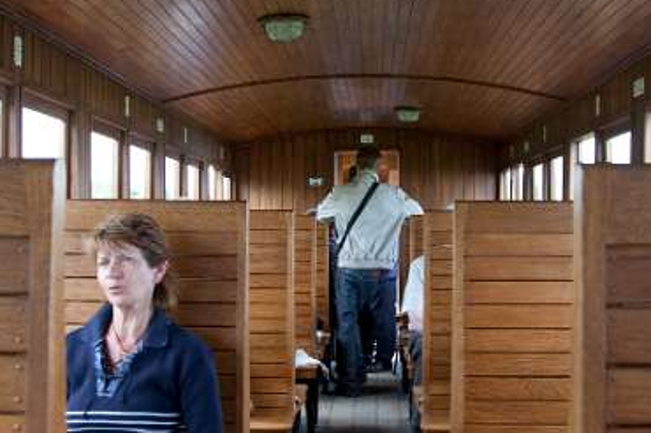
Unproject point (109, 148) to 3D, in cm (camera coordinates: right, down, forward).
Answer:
(-187, -59, 743)

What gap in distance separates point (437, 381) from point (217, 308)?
149 cm

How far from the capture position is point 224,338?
2327 mm

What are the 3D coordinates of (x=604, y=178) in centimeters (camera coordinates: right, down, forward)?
(39, -5, 116)

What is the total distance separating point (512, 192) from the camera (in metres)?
11.5

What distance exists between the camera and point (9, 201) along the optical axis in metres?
1.12

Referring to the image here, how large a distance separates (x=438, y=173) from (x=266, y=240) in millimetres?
9037

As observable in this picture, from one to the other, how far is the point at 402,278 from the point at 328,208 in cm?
375

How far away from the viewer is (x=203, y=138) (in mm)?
10878

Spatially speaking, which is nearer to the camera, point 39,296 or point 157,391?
point 39,296

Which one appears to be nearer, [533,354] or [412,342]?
[533,354]

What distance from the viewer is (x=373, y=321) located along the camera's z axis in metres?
5.75

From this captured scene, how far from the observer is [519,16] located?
213 inches

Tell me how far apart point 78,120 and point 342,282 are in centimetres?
238

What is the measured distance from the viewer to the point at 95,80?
672 cm

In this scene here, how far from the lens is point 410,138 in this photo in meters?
12.5

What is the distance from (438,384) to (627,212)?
8.07 feet

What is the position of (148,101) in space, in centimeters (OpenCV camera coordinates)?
(-172, -112, 830)

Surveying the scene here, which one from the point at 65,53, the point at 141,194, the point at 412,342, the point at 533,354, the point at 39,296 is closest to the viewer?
the point at 39,296

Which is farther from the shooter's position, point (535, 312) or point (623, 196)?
point (535, 312)

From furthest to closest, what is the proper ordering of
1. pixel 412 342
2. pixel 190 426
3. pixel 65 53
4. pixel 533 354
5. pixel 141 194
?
pixel 141 194, pixel 65 53, pixel 412 342, pixel 533 354, pixel 190 426

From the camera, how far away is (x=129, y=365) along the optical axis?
6.70 feet

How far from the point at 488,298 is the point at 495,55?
460 cm
